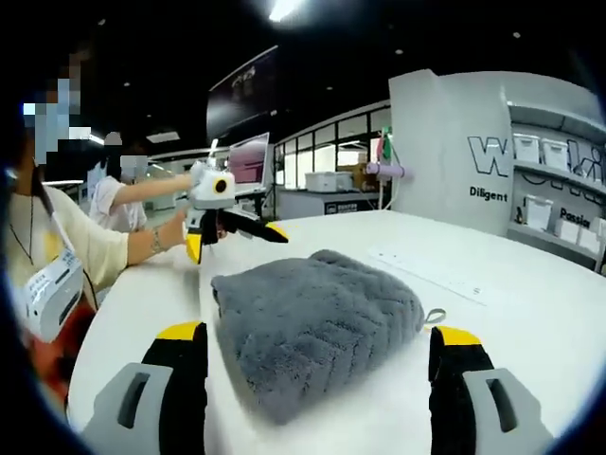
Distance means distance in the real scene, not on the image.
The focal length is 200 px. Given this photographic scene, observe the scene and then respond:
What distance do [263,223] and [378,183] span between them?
2.765 m

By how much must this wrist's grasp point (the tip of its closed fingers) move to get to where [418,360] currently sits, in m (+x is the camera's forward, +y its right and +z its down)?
(0.027, 0.093, 0.070)

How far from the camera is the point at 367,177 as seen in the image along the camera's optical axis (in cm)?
277.3

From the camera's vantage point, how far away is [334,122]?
4267 millimetres

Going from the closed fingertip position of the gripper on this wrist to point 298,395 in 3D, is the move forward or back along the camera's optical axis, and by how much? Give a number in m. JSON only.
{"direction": "back", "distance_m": 0.021}

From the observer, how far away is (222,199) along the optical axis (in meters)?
0.319

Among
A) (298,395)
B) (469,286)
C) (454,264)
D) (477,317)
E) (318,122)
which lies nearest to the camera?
(298,395)

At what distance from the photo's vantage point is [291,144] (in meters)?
5.841

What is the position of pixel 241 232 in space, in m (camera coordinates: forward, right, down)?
(0.351, -0.132, -0.007)

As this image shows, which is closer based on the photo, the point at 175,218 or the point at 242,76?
the point at 175,218

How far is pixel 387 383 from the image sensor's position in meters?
0.135

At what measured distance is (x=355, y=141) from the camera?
3.927 metres

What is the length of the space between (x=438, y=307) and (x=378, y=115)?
4.096 m

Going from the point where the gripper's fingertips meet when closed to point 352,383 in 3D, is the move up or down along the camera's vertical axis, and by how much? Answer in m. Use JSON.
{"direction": "down", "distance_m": 0.074}

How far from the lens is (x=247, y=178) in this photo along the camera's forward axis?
33.90 inches

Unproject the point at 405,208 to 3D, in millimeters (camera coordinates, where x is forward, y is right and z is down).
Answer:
(2567, 1269, -395)

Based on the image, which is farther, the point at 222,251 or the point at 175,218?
the point at 222,251

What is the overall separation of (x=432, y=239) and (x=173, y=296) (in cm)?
68.5

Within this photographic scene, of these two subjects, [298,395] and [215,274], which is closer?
[298,395]

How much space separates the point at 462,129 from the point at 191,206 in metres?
2.801

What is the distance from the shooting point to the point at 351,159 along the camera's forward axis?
414.3cm

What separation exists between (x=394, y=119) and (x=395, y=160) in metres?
0.741

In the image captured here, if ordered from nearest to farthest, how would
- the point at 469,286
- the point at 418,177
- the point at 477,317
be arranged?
1. the point at 477,317
2. the point at 469,286
3. the point at 418,177

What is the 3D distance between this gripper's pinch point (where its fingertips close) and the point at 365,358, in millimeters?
50

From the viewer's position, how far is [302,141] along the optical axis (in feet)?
17.699

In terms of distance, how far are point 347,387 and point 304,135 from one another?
19.578 ft

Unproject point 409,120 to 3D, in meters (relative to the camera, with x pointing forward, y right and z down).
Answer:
(2.225, 1.323, -1.609)
